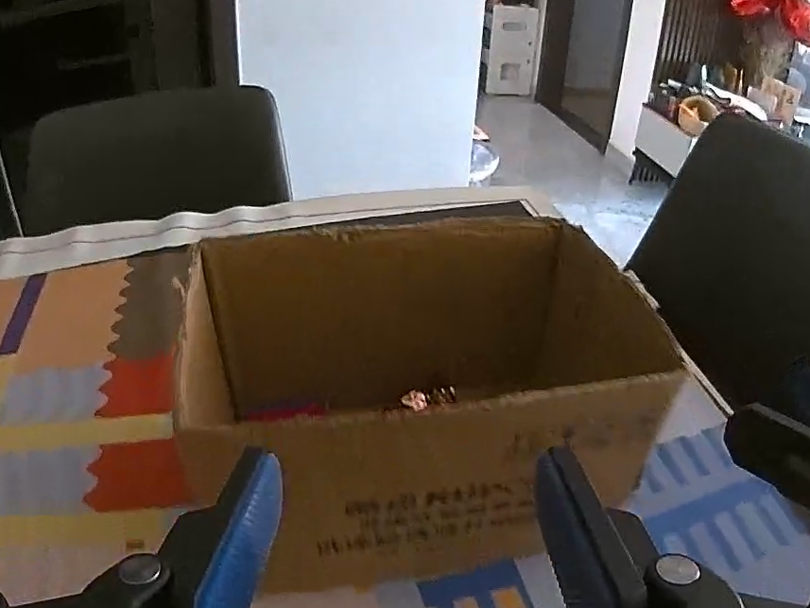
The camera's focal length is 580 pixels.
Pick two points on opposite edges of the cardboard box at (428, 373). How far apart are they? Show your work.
Physical span ≈ 20.2 cm
Endpoints: (416, 224), (444, 572)
Span in the image = √((444 − 416)² + (572 − 224)²) = 349 px
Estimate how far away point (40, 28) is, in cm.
247.1
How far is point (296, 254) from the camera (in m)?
0.329
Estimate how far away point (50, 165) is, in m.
0.666
